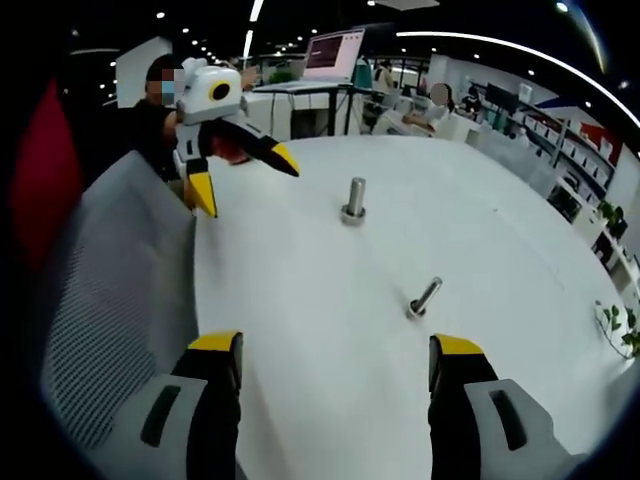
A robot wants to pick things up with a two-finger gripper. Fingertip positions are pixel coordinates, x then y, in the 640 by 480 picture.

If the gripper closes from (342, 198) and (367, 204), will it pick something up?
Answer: Yes

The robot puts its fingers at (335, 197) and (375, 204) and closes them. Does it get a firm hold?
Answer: Yes

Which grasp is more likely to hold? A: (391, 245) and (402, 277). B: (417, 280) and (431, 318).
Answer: B

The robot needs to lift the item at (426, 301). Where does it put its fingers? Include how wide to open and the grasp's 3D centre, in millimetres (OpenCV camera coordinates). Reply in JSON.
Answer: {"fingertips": [[413, 287], [438, 307]], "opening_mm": 33, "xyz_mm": [94, 51, 184]}

